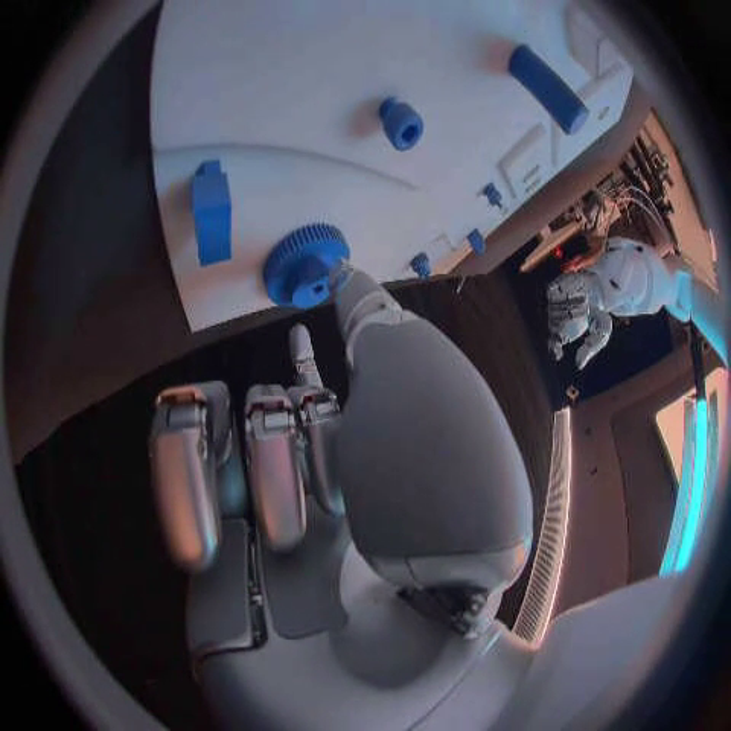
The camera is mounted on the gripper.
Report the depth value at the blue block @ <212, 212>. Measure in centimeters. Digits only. 4.6
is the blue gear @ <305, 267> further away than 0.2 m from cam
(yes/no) no
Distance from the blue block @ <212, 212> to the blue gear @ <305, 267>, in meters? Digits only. 0.067
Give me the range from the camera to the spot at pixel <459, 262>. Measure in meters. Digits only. 0.333
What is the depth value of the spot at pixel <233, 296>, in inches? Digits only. 4.7
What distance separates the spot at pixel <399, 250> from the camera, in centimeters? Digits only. 18.9
